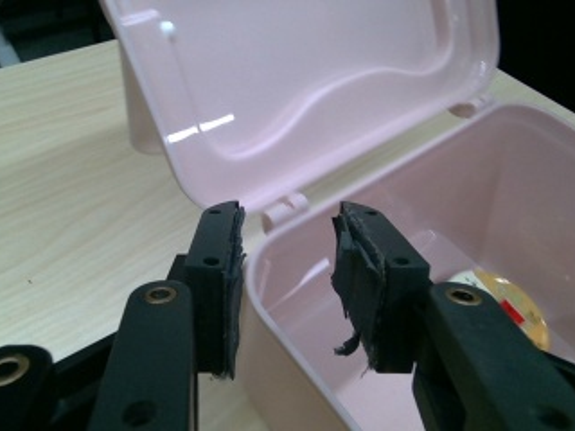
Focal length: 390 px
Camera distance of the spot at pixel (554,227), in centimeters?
26.0
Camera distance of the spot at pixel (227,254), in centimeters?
8.0
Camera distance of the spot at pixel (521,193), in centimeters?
26.6
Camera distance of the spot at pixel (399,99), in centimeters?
22.2
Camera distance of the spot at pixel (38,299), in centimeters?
24.7
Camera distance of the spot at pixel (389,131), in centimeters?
21.5
